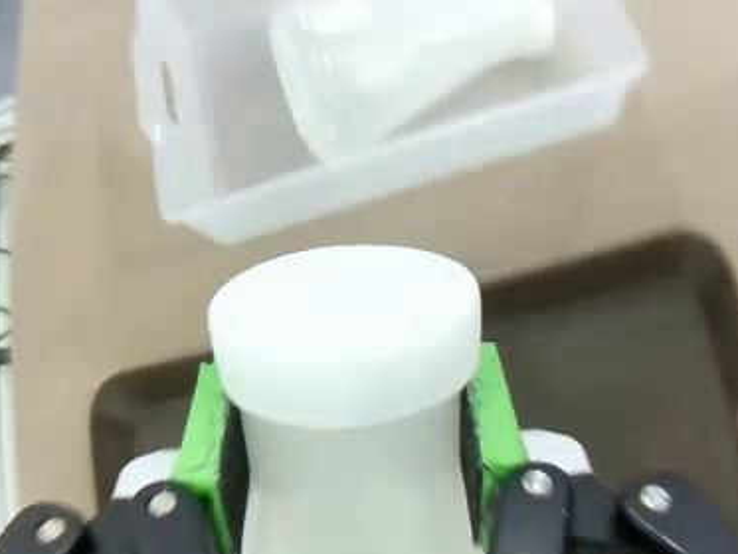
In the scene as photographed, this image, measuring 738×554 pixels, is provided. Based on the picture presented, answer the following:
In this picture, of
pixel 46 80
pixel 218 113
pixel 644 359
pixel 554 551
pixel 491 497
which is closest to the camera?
pixel 554 551

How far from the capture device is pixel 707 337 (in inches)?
14.94

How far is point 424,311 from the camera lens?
0.13 metres

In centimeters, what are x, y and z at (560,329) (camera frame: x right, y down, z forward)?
(10.9, 3.0, 39.9)

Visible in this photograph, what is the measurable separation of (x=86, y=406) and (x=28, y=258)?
127 mm

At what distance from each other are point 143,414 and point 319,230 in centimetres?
16.2

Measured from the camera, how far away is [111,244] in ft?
1.57

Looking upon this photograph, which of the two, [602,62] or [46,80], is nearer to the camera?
[602,62]

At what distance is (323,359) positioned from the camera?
0.383 feet

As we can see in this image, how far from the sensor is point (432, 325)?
123 millimetres

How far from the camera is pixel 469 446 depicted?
129 millimetres

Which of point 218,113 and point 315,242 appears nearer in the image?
point 315,242

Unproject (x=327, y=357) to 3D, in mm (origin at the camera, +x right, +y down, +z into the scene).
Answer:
(-7, 13, 117)

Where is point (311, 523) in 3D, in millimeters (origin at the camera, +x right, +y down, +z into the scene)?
(-10, 46, 129)

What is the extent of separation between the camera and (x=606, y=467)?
0.37 meters

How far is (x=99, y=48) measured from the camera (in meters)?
0.54

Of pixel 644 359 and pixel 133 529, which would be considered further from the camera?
pixel 644 359

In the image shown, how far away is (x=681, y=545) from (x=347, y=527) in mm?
63

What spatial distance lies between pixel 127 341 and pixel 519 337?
0.25m

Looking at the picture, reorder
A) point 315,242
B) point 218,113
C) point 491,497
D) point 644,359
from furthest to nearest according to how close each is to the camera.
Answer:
1. point 218,113
2. point 315,242
3. point 644,359
4. point 491,497

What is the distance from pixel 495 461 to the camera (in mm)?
114
